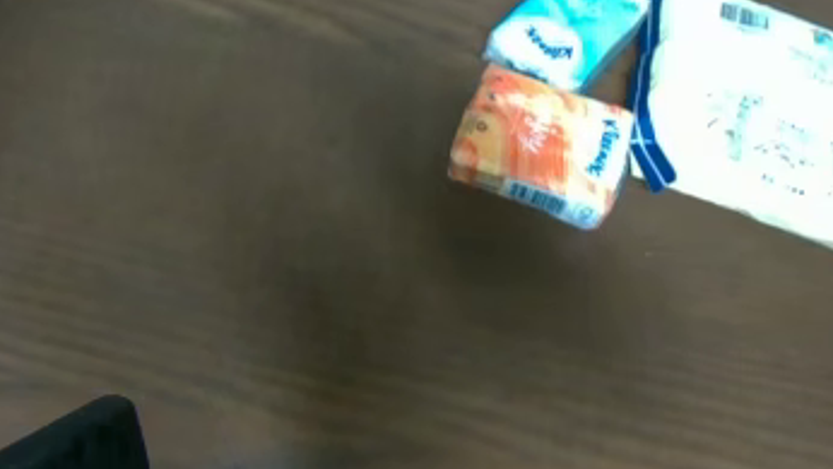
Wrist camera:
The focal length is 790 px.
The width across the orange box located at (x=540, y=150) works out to 0.075 m.
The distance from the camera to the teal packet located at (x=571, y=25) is 0.374 m.
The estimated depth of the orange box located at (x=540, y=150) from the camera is 0.344 m.
